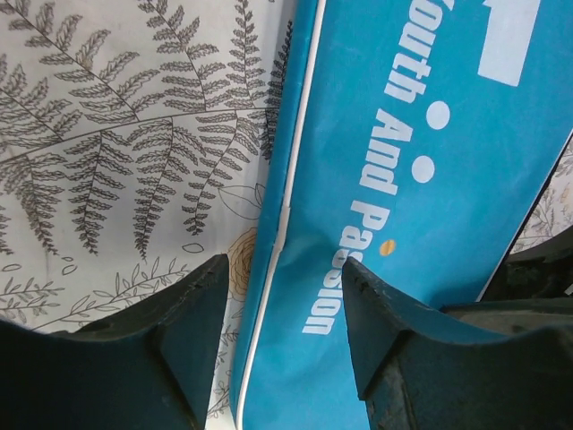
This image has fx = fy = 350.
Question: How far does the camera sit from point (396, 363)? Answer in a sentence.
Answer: It's 7.4 centimetres away.

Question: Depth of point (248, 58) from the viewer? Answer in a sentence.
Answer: It's roughly 13.4 centimetres from the lens.

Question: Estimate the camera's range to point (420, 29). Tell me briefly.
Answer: Close to 13.9 centimetres.

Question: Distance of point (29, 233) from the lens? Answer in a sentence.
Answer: It's 11.7 centimetres away.

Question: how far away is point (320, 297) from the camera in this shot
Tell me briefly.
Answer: Close to 15.8 centimetres.

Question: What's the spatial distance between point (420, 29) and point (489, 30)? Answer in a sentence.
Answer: It's about 3.5 centimetres.

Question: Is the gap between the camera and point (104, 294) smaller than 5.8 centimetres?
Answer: No.

